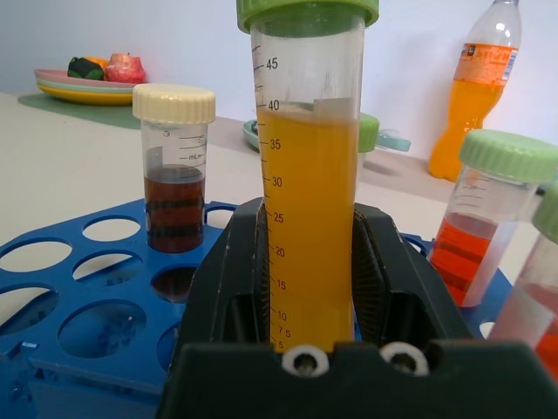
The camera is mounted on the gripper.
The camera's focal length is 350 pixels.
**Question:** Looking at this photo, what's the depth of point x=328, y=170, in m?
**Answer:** around 0.08 m

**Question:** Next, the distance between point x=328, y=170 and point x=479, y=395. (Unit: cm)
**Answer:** around 5 cm

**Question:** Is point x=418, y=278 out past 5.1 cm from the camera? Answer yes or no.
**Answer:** yes

